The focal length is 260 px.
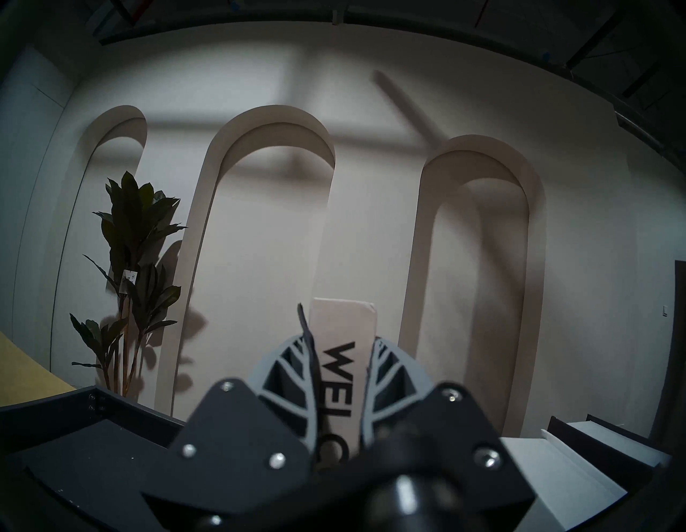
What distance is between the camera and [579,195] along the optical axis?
1.392 meters

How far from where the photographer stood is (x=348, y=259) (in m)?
1.395

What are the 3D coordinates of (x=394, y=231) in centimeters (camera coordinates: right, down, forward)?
(29.9, -19.5, 140.5)

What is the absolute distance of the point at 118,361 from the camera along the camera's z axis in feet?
4.298

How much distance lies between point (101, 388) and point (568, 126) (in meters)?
2.549

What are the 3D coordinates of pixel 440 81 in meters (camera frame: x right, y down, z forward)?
(0.649, -1.193, 1.518)

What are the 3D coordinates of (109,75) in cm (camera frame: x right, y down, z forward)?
(-195.6, -163.7, 164.6)

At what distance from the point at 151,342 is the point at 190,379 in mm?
349

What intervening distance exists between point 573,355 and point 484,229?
2.993ft

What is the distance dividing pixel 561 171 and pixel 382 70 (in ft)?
4.275

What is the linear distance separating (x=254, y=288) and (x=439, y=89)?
1.708 m

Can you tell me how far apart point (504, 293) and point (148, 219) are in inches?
81.65

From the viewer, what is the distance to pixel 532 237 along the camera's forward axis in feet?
4.945

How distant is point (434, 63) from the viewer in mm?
1537

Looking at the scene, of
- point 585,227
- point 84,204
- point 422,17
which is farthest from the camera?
point 84,204

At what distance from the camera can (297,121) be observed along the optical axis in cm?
164.5

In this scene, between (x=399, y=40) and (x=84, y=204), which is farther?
(x=84, y=204)

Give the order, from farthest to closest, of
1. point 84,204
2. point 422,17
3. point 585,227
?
point 84,204
point 422,17
point 585,227

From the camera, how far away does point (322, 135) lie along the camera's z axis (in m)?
1.615

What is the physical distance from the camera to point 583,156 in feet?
4.677

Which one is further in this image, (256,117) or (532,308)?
(256,117)

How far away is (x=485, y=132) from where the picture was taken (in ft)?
4.805
